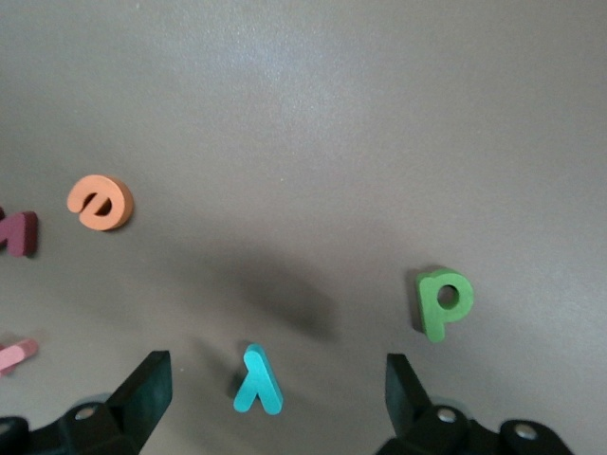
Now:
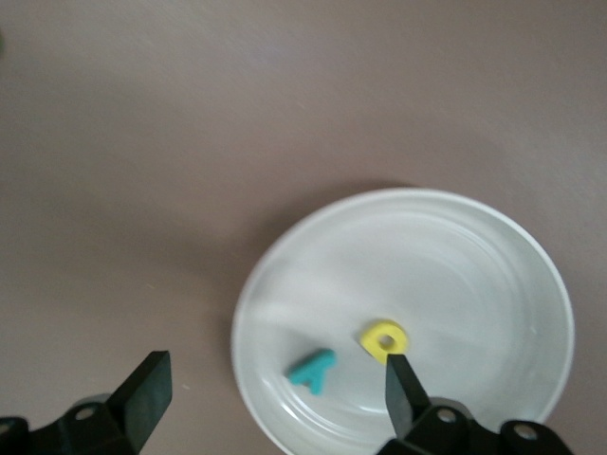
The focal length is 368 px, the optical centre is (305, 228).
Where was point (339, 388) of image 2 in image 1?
out of view
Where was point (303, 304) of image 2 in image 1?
out of view
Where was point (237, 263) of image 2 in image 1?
out of view
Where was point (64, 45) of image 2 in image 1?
[534, 329]
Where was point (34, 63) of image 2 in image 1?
[493, 338]
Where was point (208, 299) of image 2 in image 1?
out of view
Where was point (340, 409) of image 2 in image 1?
out of view
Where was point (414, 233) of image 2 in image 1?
out of view
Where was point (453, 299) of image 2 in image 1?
out of view
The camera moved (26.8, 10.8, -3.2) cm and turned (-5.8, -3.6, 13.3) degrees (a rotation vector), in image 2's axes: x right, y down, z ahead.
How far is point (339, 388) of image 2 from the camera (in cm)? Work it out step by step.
In image 1: out of view, so can't triangulate
Depth by eye ≈ 24.5 cm
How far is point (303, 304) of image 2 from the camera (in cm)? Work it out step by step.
In image 1: out of view, so can't triangulate
Depth by eye ≈ 23.0 cm
